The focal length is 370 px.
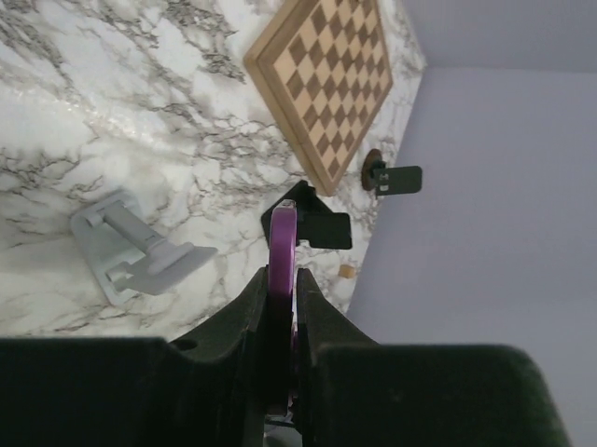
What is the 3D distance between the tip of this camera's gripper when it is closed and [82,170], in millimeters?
260

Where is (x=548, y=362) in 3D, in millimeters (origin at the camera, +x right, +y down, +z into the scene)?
(498, 271, 726)

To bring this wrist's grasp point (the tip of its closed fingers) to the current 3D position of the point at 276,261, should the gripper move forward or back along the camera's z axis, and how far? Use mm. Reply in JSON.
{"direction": "back", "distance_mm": 30}

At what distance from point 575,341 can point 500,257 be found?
0.679ft

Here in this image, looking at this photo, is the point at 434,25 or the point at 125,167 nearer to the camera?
the point at 125,167

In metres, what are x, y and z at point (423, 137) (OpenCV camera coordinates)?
(0.310, -0.229, 0.919)

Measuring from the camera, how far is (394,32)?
0.73m

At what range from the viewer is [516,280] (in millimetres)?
776

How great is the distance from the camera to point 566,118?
771 millimetres

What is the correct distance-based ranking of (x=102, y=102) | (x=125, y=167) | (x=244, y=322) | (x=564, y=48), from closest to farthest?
(x=244, y=322) < (x=102, y=102) < (x=125, y=167) < (x=564, y=48)

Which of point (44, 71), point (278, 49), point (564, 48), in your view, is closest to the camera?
point (44, 71)

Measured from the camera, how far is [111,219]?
317 mm

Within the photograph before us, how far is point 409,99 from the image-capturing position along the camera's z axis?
0.88 meters

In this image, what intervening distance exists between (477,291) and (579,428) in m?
0.30

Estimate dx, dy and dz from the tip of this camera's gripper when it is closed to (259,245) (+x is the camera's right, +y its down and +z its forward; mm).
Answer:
(-56, 8, 405)

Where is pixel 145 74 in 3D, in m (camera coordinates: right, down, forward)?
(-0.146, -0.145, 0.342)

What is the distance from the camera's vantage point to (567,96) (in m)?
0.78

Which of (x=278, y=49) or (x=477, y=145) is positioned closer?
(x=278, y=49)

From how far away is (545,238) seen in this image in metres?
0.76

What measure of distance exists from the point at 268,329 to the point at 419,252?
829 millimetres

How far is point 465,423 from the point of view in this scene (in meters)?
0.03

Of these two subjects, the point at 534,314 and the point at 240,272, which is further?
the point at 534,314

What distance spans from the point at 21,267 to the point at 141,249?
10.0 cm

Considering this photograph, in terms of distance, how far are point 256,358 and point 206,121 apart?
37.2cm

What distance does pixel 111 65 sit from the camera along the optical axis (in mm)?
314

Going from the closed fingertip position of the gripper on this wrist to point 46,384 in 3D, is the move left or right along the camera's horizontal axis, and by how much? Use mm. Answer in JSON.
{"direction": "left", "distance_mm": 16}

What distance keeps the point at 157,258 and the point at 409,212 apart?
732 mm
